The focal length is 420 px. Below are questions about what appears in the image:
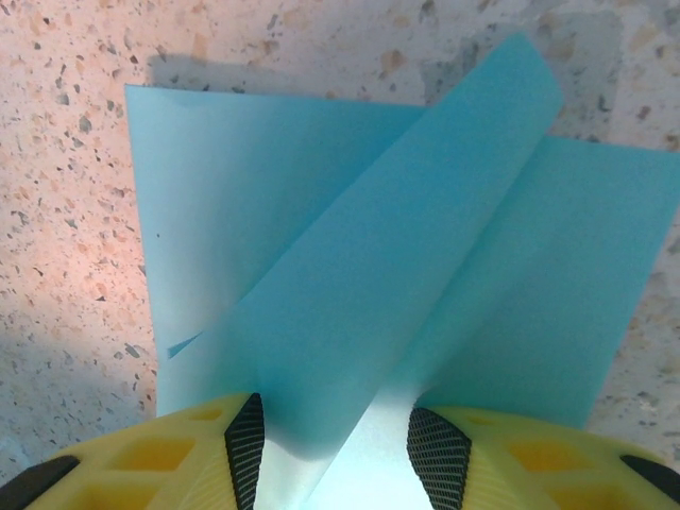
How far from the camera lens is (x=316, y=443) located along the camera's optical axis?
0.096 metres

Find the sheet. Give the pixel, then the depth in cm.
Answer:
(244, 192), 8.3 cm

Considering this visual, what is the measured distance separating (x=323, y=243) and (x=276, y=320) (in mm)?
21

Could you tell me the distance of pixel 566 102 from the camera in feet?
0.201

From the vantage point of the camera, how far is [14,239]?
11.2cm

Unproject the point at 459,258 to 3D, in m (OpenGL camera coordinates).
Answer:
(0.021, 0.000, -0.073)

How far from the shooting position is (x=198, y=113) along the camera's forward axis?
0.081m

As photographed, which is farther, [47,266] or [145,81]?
[47,266]

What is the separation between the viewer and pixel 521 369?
77mm

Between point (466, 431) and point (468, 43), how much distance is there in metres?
0.063

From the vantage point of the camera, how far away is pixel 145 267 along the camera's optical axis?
100 millimetres

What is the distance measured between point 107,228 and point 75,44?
1.57 inches

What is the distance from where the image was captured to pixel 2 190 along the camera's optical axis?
107 millimetres

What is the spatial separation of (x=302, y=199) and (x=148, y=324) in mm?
57

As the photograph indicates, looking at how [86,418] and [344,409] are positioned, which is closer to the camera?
[344,409]

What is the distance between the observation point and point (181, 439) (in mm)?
69

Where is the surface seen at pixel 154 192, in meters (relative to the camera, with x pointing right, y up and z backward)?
(-0.041, 0.015, -0.091)
